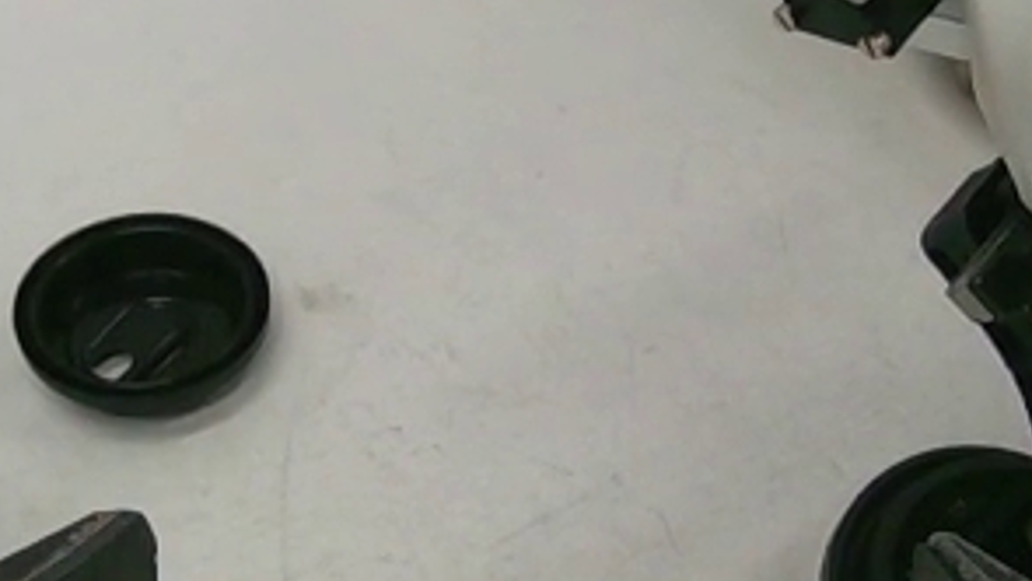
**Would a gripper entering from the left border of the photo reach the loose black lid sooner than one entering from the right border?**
yes

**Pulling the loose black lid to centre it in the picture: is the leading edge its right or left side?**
right

